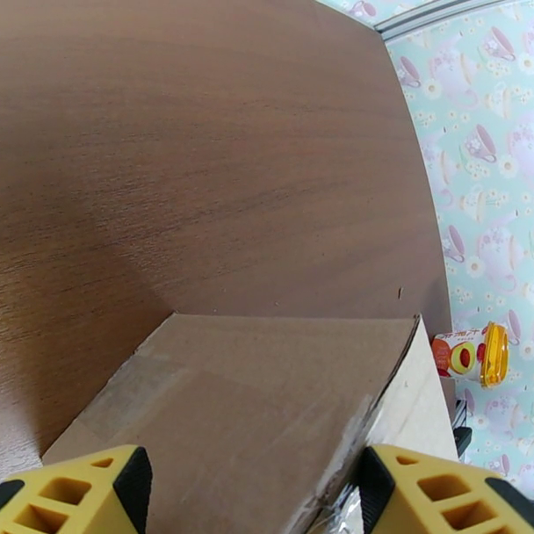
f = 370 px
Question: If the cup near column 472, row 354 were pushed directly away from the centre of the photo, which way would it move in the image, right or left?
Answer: Right

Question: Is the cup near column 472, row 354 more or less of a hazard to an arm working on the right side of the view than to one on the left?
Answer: More

